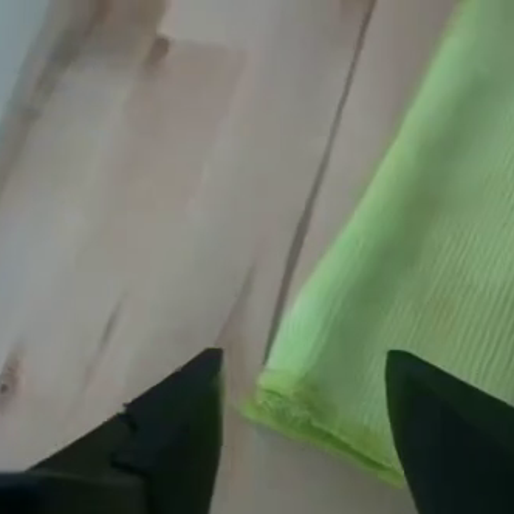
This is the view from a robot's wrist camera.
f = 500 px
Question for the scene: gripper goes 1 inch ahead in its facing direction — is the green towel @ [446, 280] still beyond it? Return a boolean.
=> true
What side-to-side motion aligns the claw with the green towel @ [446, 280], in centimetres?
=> right: 4.6 centimetres
